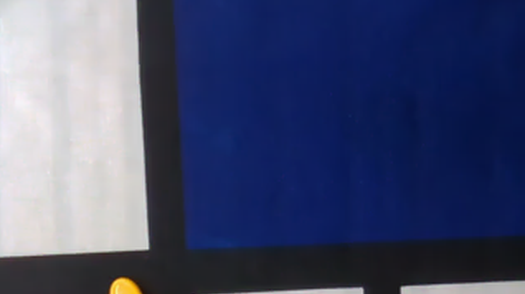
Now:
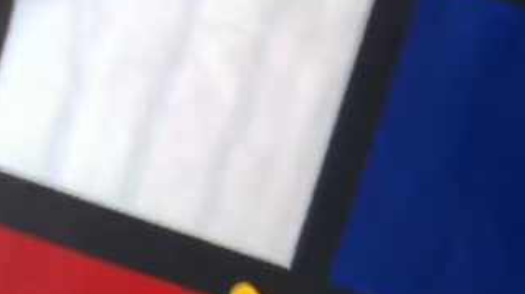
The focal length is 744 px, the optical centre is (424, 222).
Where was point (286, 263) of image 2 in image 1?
[145, 246]
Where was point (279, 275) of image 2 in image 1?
[145, 259]
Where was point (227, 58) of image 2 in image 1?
[34, 99]
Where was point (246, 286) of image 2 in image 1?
[121, 279]
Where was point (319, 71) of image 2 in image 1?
[115, 80]
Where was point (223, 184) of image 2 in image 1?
[70, 202]
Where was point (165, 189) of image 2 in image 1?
[23, 225]
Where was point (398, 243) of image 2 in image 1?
[234, 195]
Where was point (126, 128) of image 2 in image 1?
out of view
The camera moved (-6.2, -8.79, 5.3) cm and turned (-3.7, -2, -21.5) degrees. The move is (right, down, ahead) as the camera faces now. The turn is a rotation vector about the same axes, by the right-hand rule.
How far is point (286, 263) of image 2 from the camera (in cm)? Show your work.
In image 1: (145, 246)
Lens distortion: small
Without the rotation = (145, 246) rotated by (3.7, 2, 21.5) degrees = (192, 101)
Disparity in y = 101 - 263 = -162 px
Pixels from centre = 101 - 222 = -121 px
Depth = (focal length * move down - pixels from centre * move ahead) / disparity = (744 * (-8.79) - (-121) * 5.3) / (-162) = (-6539.76 - (-641.3)) / (-162) = -5898.46 / (-162) = 36.4 cm
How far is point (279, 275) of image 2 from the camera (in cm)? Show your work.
In image 1: (145, 259)
Lens distortion: small
Without the rotation = (145, 259) rotated by (3.7, 2, 21.5) degrees = (187, 113)
Disparity in y = 113 - 275 = -162 px
Pixels from centre = 113 - 222 = -109 px
Depth = (focal length * move down - pixels from centre * move ahead) / disparity = (744 * (-8.79) - (-109) * 5.3) / (-162) = (-6539.76 - (-577.7)) / (-162) = -5962.06 / (-162) = 36.8 cm
